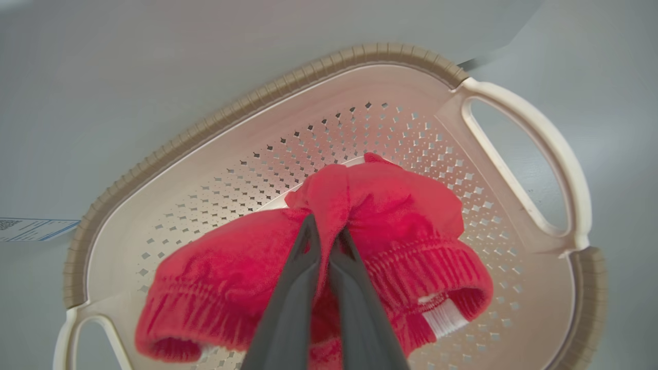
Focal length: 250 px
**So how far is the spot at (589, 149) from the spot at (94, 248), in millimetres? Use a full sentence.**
The vector from the spot at (589, 149) to the spot at (94, 248) has a length of 578 millimetres.

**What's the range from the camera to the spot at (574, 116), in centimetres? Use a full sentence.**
The range from the camera to the spot at (574, 116) is 35.9 centimetres.

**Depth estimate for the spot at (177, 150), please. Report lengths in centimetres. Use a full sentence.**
The spot at (177, 150) is at a depth of 16.0 centimetres.

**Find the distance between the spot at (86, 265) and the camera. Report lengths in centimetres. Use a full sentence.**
The estimated depth of the spot at (86, 265) from the camera is 14.3 centimetres.

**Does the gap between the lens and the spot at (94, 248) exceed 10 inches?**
no

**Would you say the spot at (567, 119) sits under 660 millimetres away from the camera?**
yes

